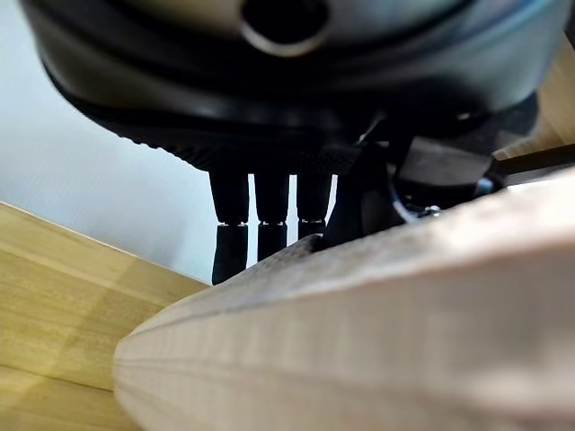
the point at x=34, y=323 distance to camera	14.3 centimeters
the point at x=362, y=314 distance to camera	5.7 centimeters
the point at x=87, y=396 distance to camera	14.7 centimeters
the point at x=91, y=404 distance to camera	14.7 centimeters
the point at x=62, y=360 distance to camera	14.6 centimeters
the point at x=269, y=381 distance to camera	6.5 centimeters
